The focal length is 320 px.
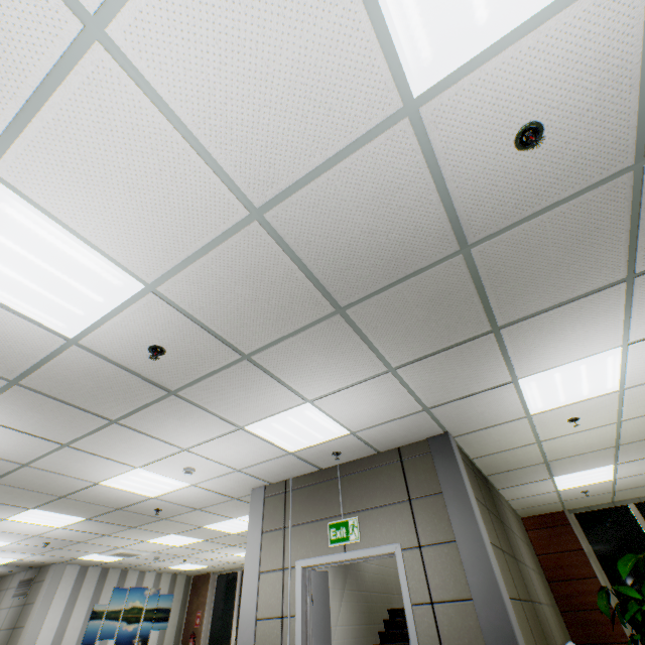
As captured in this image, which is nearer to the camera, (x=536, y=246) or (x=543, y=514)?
(x=536, y=246)

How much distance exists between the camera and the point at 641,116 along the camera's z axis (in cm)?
169

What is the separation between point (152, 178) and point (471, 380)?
3316 mm

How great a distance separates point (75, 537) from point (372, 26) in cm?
1045

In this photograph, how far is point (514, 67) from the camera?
1.50 metres

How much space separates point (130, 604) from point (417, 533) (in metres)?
11.9

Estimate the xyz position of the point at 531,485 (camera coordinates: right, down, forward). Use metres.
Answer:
(4.04, 3.15, 6.23)

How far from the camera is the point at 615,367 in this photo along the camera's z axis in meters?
3.38

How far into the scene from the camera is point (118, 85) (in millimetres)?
1474

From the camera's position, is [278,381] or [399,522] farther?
[399,522]

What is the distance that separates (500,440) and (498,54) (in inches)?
182

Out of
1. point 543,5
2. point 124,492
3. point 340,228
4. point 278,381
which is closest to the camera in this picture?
point 543,5

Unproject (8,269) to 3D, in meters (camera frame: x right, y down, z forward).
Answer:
(-2.09, -0.35, 2.15)

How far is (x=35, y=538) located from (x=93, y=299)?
8513 mm

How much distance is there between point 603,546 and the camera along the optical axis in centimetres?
728

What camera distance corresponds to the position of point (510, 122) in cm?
166

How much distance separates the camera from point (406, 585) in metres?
3.61

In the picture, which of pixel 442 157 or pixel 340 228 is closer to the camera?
pixel 442 157

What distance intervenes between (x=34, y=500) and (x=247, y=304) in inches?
239

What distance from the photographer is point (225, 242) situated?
2084 millimetres

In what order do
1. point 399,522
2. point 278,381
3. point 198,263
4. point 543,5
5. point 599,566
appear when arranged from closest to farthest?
point 543,5 < point 198,263 < point 278,381 < point 399,522 < point 599,566

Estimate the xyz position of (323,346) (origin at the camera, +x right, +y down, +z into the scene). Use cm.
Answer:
(0, 21, 289)

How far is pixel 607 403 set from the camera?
13.0 feet
